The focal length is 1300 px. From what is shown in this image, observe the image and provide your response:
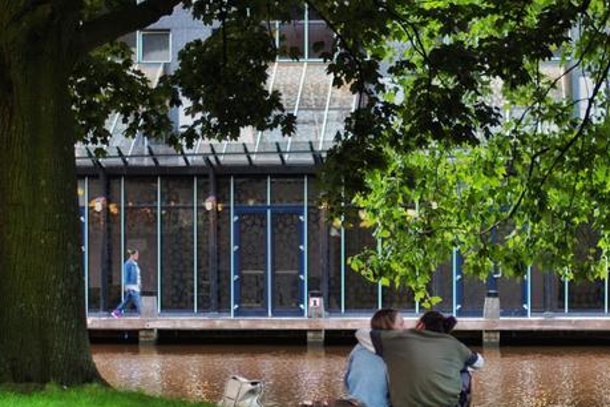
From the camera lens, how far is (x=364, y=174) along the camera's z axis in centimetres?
1607

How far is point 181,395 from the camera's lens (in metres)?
18.9

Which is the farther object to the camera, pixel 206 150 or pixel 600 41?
pixel 206 150

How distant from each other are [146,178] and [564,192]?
61.8 feet

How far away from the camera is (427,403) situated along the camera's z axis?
10.9m

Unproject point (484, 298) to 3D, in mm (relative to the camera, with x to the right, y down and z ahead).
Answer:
(4456, 2360, 32253)

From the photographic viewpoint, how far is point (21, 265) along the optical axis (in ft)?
39.8

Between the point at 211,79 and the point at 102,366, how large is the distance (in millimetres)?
8598

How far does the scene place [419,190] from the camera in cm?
1797

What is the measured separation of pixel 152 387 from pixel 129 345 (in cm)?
960

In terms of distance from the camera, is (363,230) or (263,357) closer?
(263,357)

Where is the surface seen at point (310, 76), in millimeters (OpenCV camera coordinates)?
(147, -3481, 35860)

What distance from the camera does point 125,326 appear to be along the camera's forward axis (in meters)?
30.0

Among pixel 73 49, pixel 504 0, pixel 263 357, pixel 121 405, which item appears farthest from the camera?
pixel 263 357

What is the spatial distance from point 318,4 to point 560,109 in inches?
138

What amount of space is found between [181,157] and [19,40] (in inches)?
827

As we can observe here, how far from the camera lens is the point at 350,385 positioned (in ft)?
36.5

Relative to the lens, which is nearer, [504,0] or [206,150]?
[504,0]

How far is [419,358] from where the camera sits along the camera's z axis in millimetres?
10831

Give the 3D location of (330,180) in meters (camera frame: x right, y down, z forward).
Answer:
(0.31, -0.28, 15.91)

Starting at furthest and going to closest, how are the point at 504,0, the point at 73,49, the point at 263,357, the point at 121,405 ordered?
the point at 263,357 > the point at 504,0 > the point at 73,49 > the point at 121,405

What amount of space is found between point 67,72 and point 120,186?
70.5ft

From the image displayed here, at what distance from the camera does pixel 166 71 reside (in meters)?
36.1
